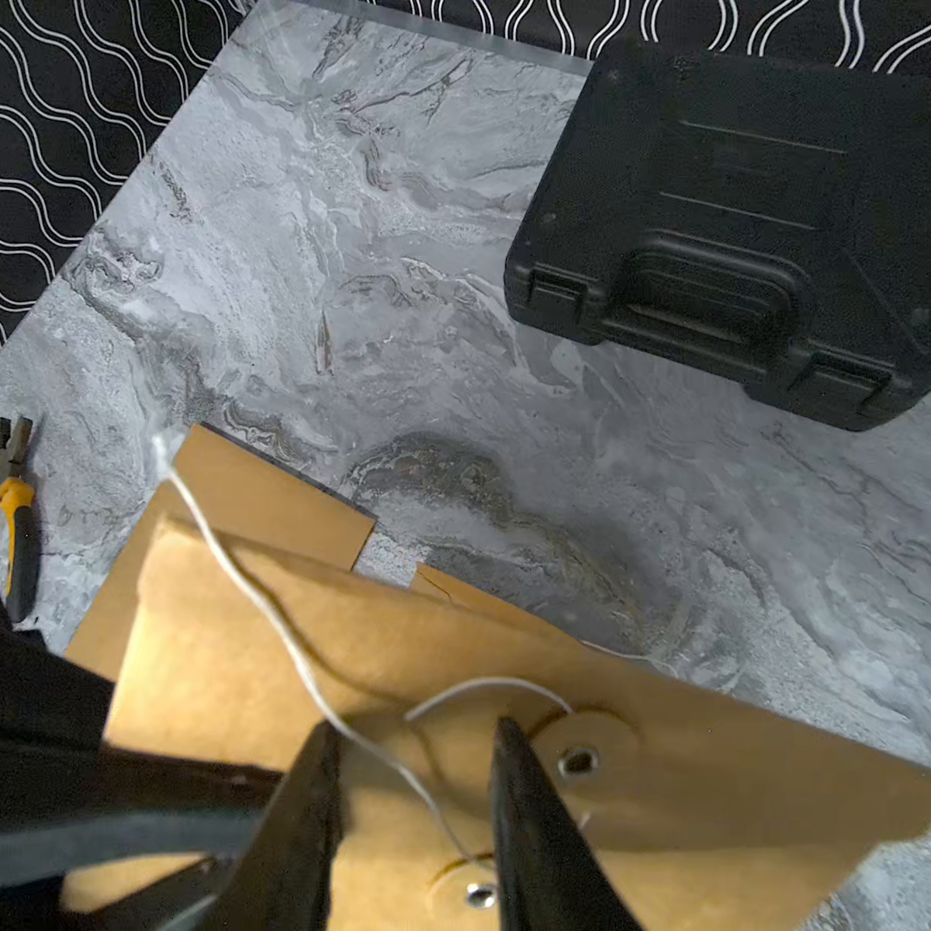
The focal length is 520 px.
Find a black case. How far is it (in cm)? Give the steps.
Location: (752, 218)
Endpoints: (708, 370), (792, 63)
Size in pixels = √((792 - 708)² + (370 - 63)²) = 318 px
True size ≈ 19.2 cm
Depth = focal length × true size / size in pixels = 520 × 19.2 / 318 = 31.4 cm
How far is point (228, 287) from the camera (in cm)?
45.8
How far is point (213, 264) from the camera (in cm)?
47.0
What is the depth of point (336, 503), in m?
0.375
